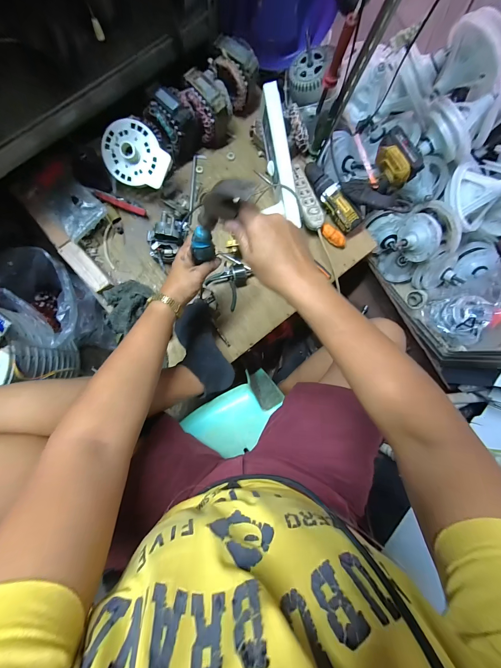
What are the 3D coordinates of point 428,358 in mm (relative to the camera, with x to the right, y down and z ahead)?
(543, 73, 790)

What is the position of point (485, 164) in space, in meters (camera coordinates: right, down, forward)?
(0.607, -0.437, 0.668)

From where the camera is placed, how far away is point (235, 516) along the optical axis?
0.252 meters

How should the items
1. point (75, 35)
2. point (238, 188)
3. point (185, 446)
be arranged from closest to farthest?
point (238, 188) < point (185, 446) < point (75, 35)

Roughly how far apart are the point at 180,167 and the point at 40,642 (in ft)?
2.527

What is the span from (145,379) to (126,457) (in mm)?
88

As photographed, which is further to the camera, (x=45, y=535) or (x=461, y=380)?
(x=461, y=380)

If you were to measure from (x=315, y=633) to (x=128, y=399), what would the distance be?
0.251 meters

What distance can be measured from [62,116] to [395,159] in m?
0.728

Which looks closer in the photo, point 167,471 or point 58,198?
point 167,471

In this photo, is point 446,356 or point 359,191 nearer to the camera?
point 359,191

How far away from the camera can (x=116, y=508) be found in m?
0.246

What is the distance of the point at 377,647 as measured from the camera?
0.146m

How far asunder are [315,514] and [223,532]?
88 millimetres

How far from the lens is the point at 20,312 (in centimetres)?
64.8

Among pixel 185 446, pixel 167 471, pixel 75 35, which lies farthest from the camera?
pixel 75 35

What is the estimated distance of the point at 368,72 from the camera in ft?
2.119

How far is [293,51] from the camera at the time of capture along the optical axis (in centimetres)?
65.7

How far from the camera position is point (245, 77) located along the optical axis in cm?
58.3

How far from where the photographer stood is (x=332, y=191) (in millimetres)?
626

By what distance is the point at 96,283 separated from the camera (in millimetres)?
562

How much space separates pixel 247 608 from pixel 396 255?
882mm

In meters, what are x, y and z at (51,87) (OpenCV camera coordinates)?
(-0.385, -0.476, 0.500)
